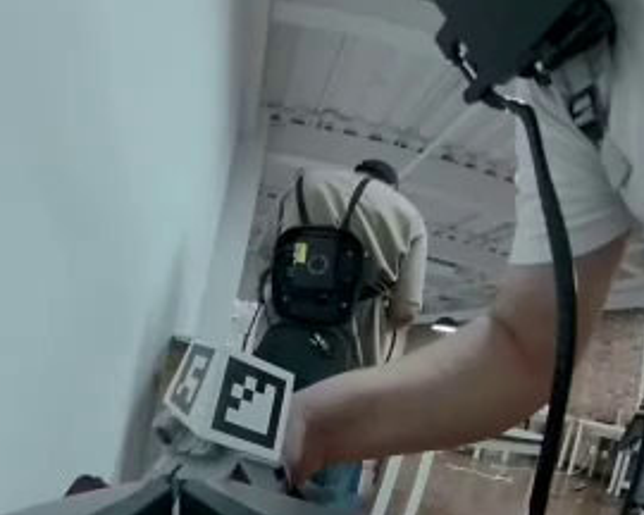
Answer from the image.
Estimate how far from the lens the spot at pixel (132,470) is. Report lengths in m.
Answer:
About 0.847 m
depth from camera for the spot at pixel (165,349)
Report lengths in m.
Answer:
About 1.106 m
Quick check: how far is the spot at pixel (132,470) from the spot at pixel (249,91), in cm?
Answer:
About 205.1 cm
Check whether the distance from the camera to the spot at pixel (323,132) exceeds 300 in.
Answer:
No
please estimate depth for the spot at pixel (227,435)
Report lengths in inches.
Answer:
About 7.3 in
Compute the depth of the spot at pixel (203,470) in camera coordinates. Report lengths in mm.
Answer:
About 183 mm
